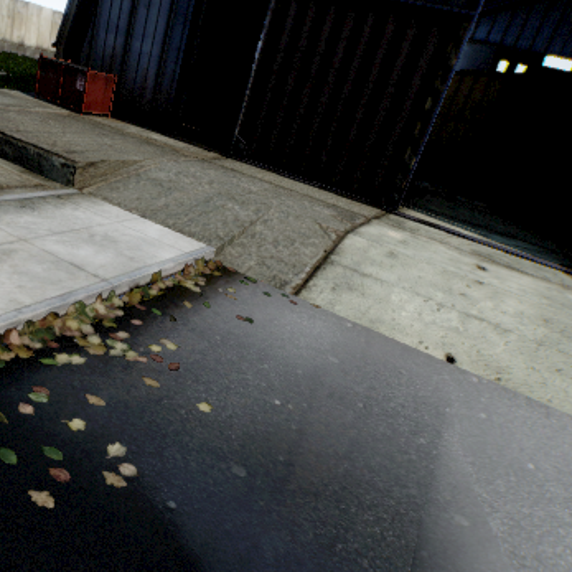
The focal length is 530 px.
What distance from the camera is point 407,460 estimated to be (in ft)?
16.4

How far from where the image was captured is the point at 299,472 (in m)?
4.31

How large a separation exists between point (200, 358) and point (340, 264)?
409cm

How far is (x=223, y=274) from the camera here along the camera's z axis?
795 centimetres

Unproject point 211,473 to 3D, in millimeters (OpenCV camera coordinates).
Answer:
(-572, 1427, 3922)

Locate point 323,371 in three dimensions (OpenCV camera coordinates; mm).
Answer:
(389, 976, 6080)

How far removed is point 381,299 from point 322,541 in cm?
507

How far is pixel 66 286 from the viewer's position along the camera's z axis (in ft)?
18.0

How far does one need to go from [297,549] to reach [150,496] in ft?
3.43

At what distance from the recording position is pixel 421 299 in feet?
28.2

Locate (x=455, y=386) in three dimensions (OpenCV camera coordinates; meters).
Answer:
(2.01, 1.24, 6.88)

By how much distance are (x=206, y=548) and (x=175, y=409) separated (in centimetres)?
141

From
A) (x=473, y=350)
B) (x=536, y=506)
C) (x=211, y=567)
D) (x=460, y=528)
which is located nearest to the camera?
(x=211, y=567)

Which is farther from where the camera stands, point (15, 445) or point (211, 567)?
point (15, 445)

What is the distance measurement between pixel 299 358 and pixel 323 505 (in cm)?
228

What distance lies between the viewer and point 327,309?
795cm

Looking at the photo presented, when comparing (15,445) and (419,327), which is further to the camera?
(419,327)

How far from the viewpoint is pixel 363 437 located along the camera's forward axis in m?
5.11

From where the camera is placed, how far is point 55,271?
574 cm

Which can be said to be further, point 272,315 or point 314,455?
point 272,315

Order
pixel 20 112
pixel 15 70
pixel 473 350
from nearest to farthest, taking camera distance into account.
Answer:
pixel 473 350, pixel 20 112, pixel 15 70

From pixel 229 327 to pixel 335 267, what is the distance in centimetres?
300

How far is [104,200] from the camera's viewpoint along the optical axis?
29.2ft
